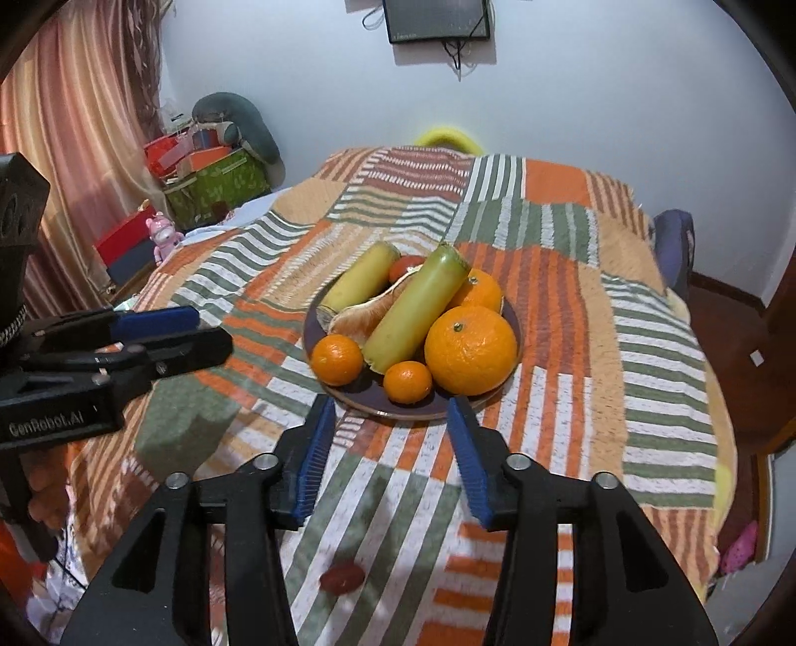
Query: How much does the long pale green-yellow fruit @ column 404, row 326 measure along its longest side?
[a] 5.1 cm
[b] 2.4 cm
[c] 10.8 cm
Result: c
Query: Give me the width of the long pale green-yellow fruit @ column 404, row 326, please.
[a] 0.6 cm
[b] 3.2 cm
[c] 1.8 cm
[d] 1.0 cm
Result: b
Query: Give the depth of the dark oval plate @ column 366, row 395 relative to the camera.
[a] 7.2 cm
[b] 12.8 cm
[c] 22.6 cm
[d] 40.0 cm
Result: c
